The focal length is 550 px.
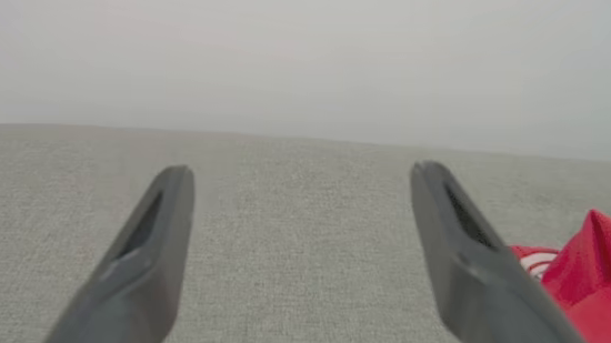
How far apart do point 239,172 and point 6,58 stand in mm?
368

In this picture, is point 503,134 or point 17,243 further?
point 503,134

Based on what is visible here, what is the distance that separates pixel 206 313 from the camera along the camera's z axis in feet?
1.009

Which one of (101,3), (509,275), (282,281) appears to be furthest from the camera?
(101,3)

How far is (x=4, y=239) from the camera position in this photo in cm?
35.5

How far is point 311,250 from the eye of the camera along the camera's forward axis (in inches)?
14.14

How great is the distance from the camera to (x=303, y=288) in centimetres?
32.8

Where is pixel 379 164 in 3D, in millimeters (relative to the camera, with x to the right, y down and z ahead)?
(64, -7, 476)

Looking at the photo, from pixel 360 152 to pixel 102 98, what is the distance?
1.113 ft

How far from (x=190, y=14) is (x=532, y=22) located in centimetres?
40.8

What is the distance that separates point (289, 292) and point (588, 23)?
545mm

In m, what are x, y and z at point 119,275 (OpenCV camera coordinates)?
(-0.025, 0.014, 0.078)

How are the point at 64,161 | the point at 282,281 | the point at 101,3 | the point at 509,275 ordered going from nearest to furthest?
the point at 509,275 < the point at 282,281 < the point at 64,161 < the point at 101,3

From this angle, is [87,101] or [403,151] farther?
[87,101]

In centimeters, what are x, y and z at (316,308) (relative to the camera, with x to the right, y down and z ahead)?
(0.6, 7.4, 31.7)

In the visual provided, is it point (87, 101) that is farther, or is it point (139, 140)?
point (87, 101)

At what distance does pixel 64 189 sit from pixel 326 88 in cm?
34.8

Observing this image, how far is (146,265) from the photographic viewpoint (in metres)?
0.079

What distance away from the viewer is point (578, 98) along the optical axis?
0.707 m

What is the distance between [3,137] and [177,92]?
0.696ft

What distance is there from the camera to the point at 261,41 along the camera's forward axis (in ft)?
2.068

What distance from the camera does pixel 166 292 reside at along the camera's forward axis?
8.3 cm

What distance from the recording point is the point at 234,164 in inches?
17.85
